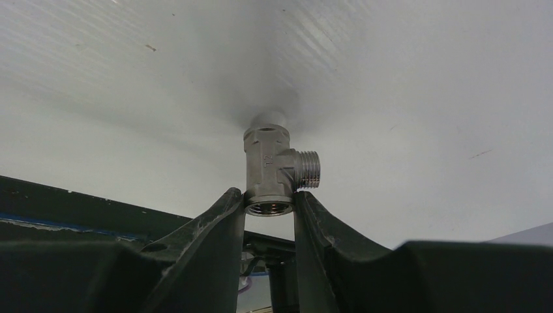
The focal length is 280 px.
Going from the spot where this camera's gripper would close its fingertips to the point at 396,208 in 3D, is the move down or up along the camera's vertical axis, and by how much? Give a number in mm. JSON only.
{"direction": "down", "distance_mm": 36}

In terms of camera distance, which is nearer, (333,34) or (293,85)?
(333,34)

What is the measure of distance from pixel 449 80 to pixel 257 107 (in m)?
0.104

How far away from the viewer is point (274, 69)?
0.431ft

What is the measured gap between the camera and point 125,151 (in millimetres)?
172

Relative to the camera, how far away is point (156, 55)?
0.395 feet

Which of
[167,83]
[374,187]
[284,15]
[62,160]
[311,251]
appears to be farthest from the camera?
[374,187]

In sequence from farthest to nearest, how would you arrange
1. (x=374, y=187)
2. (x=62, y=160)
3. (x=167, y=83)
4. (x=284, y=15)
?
1. (x=374, y=187)
2. (x=62, y=160)
3. (x=167, y=83)
4. (x=284, y=15)

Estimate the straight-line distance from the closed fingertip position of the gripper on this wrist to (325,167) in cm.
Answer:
7.1

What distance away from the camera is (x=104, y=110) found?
0.144 m

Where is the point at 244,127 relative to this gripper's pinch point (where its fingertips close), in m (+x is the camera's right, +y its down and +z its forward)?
(-0.015, -0.034, 0.014)

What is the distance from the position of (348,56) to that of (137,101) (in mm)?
105

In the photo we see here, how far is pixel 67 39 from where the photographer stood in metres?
0.112

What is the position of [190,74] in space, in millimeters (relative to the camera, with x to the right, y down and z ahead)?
(-39, -37, 129)

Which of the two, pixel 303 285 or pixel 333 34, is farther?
pixel 333 34

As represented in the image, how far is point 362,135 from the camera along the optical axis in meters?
0.180

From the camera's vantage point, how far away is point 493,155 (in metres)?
0.223

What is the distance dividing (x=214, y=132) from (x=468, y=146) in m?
0.184

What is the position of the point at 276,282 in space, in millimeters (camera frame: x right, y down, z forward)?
(3, 157, 346)

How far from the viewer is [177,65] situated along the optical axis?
125 millimetres

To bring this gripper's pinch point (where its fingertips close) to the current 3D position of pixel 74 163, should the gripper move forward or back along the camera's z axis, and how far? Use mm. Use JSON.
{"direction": "forward", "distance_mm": 28}

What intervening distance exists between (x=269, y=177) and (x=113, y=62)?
8.5cm

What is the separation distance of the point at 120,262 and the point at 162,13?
0.102 metres

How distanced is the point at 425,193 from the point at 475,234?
209 mm

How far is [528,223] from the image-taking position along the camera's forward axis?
0.388 metres

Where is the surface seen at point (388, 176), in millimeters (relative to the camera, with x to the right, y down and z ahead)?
(93, 17, 229)

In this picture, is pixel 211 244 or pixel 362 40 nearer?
pixel 211 244
